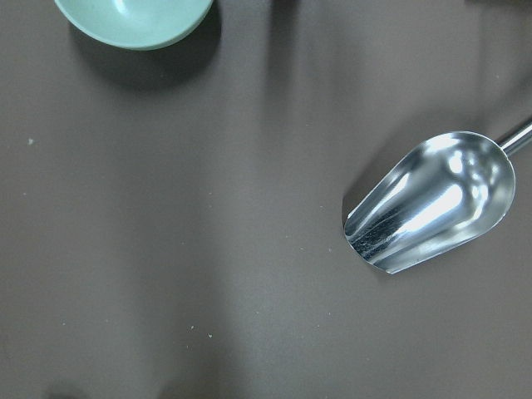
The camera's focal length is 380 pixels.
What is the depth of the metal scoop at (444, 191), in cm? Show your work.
Real size ≈ 10.1 cm
Opposite edges: (422, 141), (467, 242)
Size in pixels = √((467 − 422)² + (242 − 141)²) = 111 px
Distance from the camera = focal length × real size / size in pixels = 380 × 10.1 / 111 = 34.6 cm
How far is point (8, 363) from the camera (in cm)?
37.4
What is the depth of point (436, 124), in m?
0.364
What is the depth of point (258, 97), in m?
0.357
